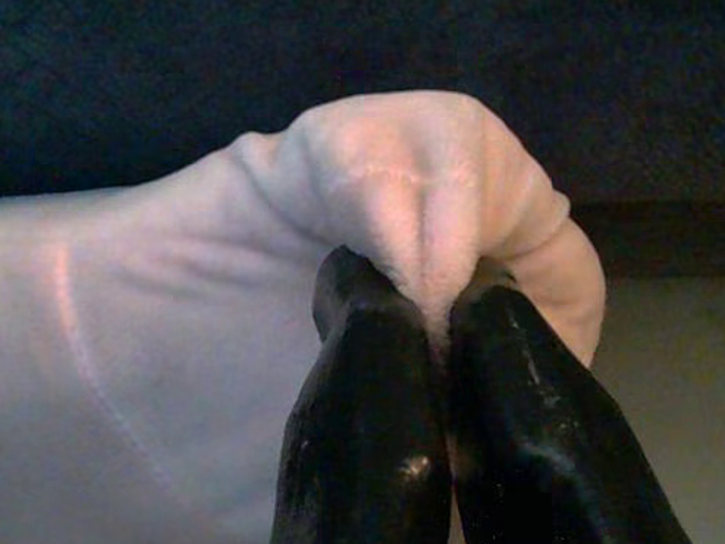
I wonder if point 165,69 is further away from the camera than point 499,390. yep
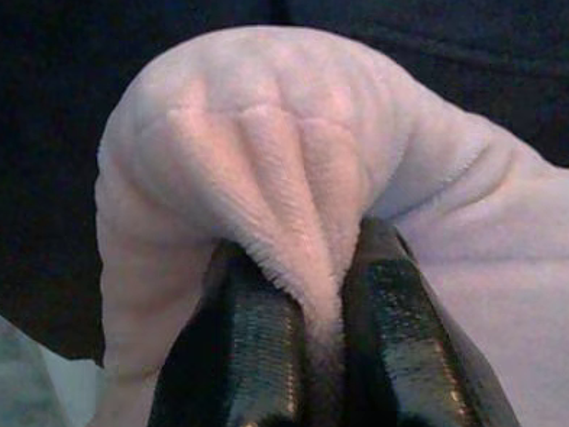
I wonder if point 430,167 is further away from the camera than point 45,141. nope
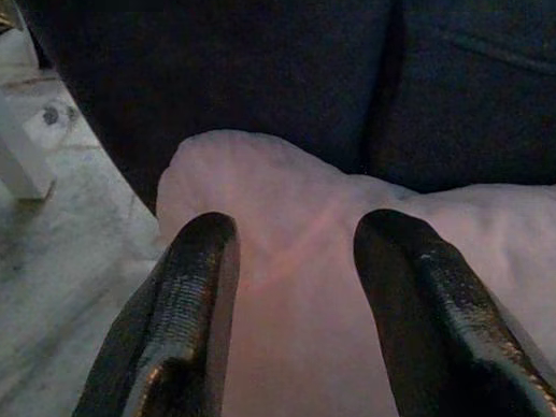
I wonder if point 90,214 is further away from the camera than point 266,406. yep
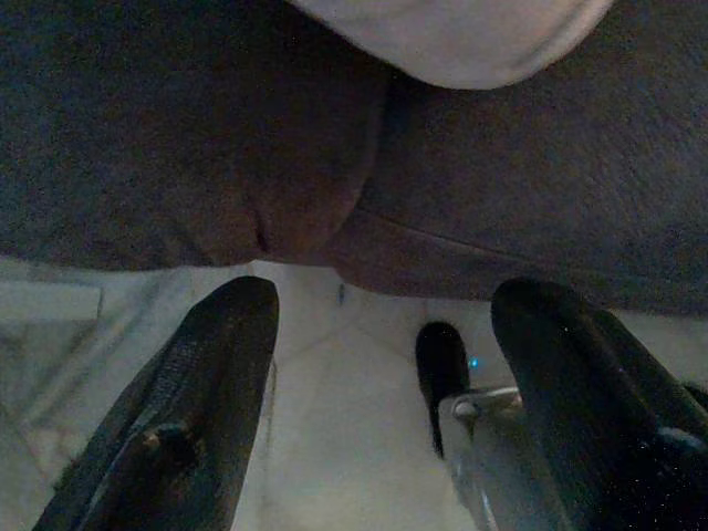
I wonder if point 322,69 is further away from the camera than point 49,438. nope
